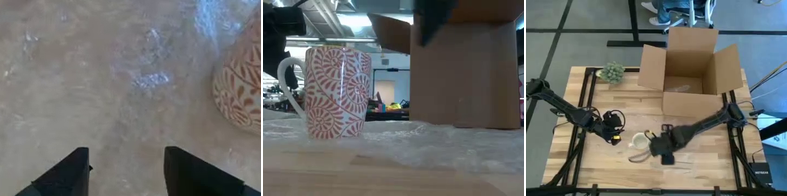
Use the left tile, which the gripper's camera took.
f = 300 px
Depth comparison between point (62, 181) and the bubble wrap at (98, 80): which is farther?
The bubble wrap at (98, 80) is more distant.
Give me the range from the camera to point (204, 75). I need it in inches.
Its depth is about 8.9 inches.
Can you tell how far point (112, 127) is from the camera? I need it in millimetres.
About 196 millimetres.
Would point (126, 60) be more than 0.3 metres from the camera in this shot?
Nope.
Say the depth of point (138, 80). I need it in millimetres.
It's roughly 212 millimetres from the lens.
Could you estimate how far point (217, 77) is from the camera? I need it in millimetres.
It's 208 millimetres away.
